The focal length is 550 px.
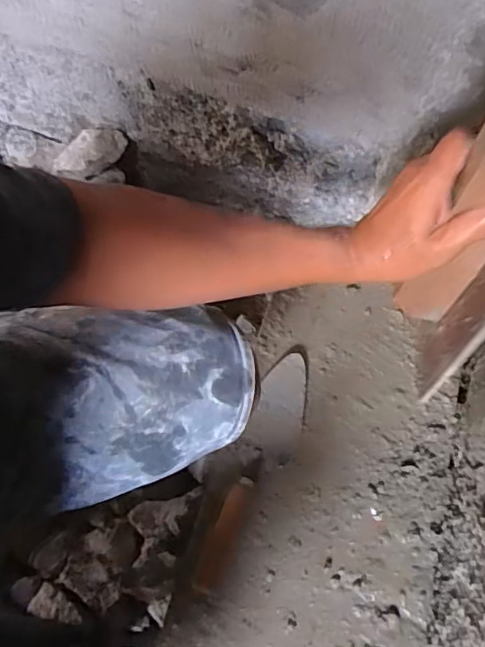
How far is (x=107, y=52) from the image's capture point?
0.69 meters

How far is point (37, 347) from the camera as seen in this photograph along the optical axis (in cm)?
46.5

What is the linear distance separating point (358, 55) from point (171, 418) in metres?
0.40

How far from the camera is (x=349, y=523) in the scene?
701 mm

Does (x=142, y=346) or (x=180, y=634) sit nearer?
(x=142, y=346)

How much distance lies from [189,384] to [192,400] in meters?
0.01

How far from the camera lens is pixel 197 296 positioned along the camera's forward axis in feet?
1.44

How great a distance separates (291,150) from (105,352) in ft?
1.40

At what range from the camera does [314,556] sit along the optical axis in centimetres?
68.7

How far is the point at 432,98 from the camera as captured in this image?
55.4 centimetres

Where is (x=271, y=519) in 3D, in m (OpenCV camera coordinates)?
(0.037, 0.249, 0.706)

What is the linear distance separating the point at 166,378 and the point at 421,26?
0.39m

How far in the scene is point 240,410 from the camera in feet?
1.61

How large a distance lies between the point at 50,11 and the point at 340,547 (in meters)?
0.74

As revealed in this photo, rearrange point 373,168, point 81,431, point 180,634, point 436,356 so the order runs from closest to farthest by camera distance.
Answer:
point 81,431 < point 436,356 < point 180,634 < point 373,168

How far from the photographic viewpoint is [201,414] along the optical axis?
0.48m

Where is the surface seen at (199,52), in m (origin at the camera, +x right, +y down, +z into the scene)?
(-0.048, -0.306, 0.612)

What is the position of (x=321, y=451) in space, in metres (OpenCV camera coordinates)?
(0.106, 0.171, 0.738)

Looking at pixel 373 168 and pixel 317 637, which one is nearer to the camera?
pixel 317 637

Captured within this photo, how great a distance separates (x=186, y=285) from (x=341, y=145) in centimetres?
37.8

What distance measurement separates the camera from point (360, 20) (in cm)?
49.9

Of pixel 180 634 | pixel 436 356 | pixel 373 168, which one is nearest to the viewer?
pixel 436 356

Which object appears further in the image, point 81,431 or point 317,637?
point 317,637
